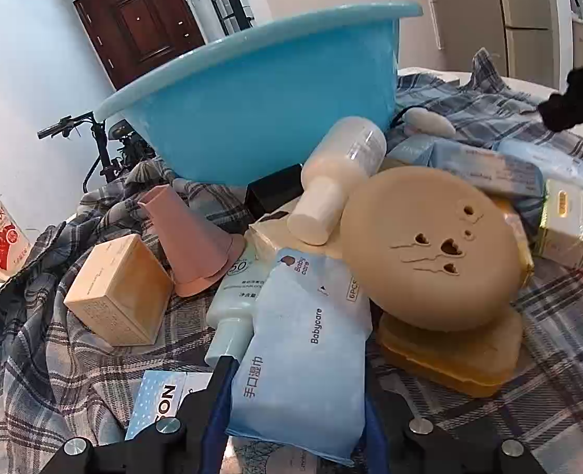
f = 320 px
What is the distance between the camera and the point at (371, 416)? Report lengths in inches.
3.1in

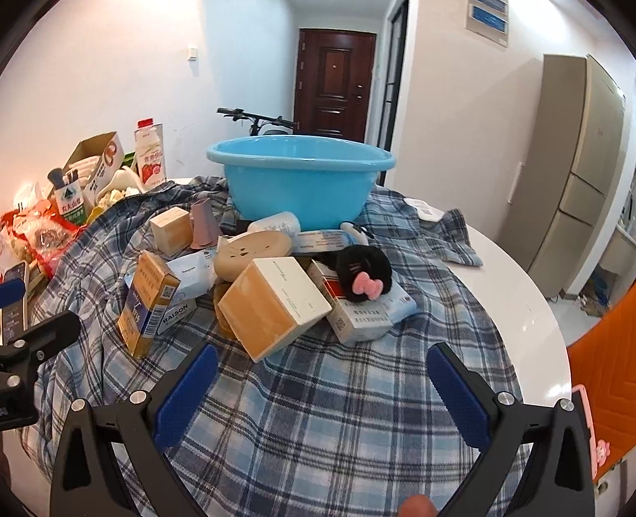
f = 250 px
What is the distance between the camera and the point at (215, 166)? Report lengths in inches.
64.2in

